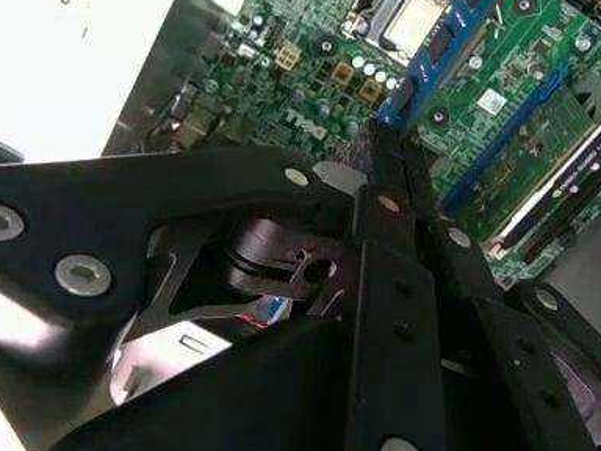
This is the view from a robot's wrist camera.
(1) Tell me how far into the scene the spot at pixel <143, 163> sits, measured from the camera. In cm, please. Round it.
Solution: That's 10 cm.
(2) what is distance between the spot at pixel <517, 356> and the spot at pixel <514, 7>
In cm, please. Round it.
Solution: 27 cm
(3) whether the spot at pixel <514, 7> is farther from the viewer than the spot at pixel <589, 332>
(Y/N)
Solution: Y
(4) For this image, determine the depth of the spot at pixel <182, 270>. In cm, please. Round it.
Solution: The camera is 10 cm from the spot at pixel <182, 270>.
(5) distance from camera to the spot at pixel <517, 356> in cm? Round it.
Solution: Roughly 9 cm.
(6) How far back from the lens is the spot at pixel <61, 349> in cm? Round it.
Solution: 7 cm.
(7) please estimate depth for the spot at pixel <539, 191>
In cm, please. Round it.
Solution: Depth: 29 cm.
